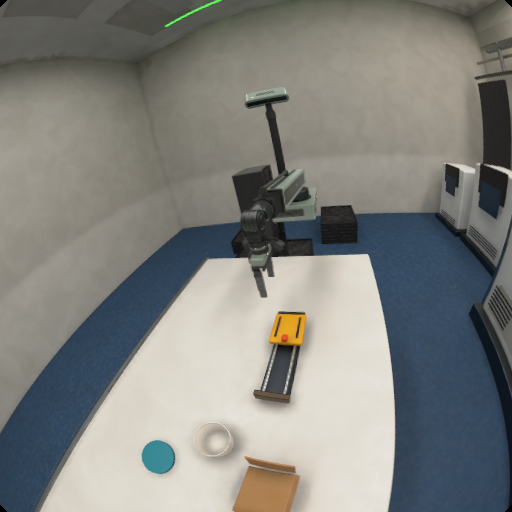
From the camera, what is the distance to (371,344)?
585mm

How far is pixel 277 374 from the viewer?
571mm

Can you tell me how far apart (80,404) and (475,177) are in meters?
5.117

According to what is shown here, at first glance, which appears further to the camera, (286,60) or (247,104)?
(286,60)

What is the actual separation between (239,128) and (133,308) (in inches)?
129.84

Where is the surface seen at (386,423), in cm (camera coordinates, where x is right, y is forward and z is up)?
(33.2, 35.7, -42.6)

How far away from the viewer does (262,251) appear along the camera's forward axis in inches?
27.58

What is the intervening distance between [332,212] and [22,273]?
440.3cm

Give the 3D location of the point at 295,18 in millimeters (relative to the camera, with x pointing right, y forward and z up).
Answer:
(640, 1894, 3848)

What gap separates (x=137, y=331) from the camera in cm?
206.1

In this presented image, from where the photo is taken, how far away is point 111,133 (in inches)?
107.01

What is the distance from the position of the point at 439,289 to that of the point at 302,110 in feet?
10.353

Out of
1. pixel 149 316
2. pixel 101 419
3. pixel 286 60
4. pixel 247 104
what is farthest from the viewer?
pixel 286 60

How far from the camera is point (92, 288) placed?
257.9 centimetres

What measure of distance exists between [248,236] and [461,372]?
178.0cm

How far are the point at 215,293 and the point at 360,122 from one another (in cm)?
339.9

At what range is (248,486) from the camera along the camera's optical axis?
0.831 feet

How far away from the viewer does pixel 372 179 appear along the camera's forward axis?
3.121 metres

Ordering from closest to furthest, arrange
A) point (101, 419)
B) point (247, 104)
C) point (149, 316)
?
point (101, 419), point (247, 104), point (149, 316)

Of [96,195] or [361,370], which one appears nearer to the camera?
[361,370]

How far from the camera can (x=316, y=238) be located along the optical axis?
9.995ft

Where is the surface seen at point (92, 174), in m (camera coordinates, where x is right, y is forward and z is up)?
(-2.556, 2.514, 1.274)

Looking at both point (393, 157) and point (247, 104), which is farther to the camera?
point (393, 157)
